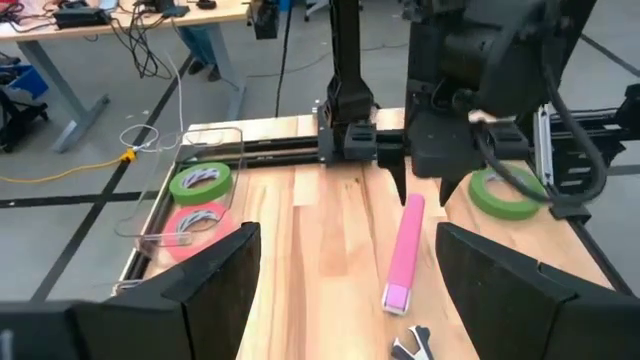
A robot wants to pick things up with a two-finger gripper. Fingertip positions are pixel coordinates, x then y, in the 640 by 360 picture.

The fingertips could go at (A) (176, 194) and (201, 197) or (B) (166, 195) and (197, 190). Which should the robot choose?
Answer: B

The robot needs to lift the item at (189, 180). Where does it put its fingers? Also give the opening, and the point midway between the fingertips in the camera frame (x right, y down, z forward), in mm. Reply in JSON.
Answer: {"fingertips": [[181, 206], [196, 186]], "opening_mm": 56, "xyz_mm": [-260, 25, 628]}

